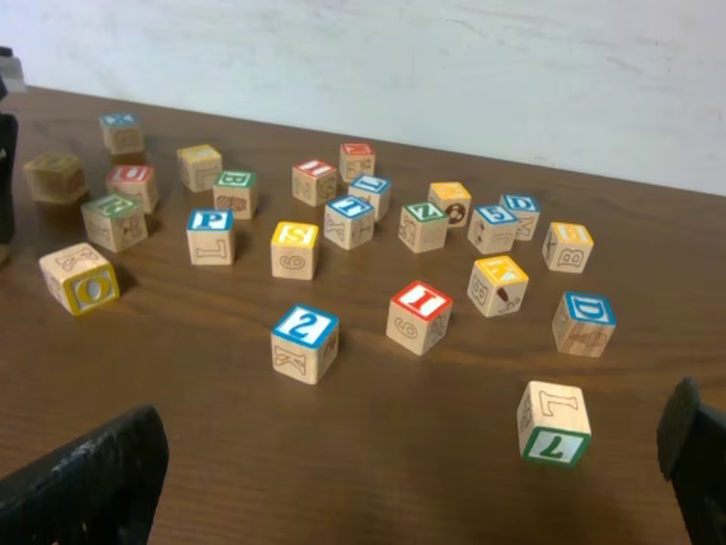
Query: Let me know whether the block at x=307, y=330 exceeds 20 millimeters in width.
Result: Yes
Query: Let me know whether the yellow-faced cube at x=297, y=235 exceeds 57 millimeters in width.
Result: No
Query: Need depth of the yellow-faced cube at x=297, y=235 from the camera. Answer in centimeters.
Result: Depth: 35.4 centimeters.
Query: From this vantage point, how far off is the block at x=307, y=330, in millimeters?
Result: Maybe 279 millimeters.
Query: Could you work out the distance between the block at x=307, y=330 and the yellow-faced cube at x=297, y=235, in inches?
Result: It comes to 3.9 inches.
